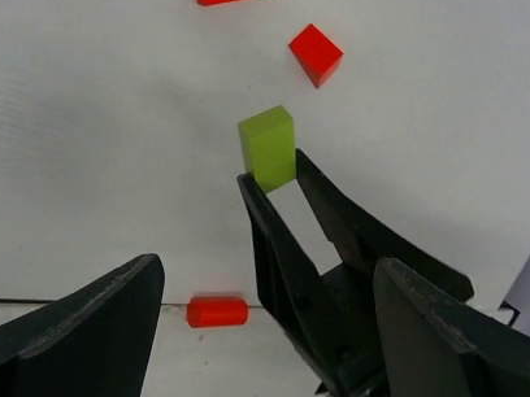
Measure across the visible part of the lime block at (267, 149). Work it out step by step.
Physical size ≈ 2.6 cm
Edges: (244, 154), (295, 145)
Apparent size = √((295 − 244)² + (154 − 145)²) = 52 px
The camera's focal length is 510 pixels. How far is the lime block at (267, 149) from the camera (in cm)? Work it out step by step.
Distance from the camera = focal length × physical size ÷ apparent size = 510 × 2.6 ÷ 52 = 25.5 cm
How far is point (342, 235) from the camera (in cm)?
26.9
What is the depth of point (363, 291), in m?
0.275
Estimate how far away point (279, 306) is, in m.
0.275
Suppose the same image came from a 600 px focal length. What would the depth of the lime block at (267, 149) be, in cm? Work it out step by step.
Distance from the camera = focal length × physical size ÷ apparent size = 600 × 2.6 ÷ 52 = 30.0 cm
